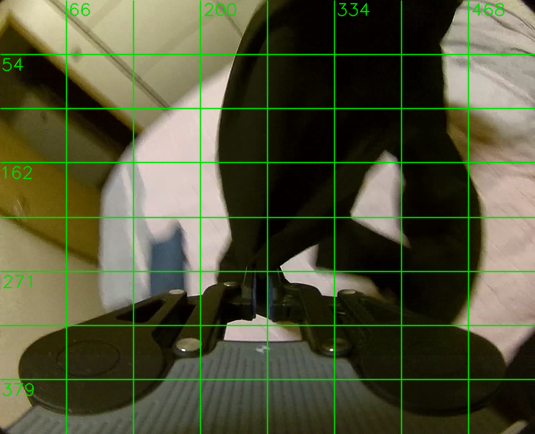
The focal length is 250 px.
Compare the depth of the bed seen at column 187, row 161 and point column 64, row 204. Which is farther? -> point column 64, row 204
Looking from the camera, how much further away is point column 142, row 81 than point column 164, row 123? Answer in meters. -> 0.47 meters
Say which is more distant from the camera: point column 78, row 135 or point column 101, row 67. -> point column 78, row 135
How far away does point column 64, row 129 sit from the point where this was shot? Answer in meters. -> 1.52 meters
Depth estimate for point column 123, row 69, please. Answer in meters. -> 1.33 meters
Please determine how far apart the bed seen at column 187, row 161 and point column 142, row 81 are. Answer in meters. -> 1.27 meters
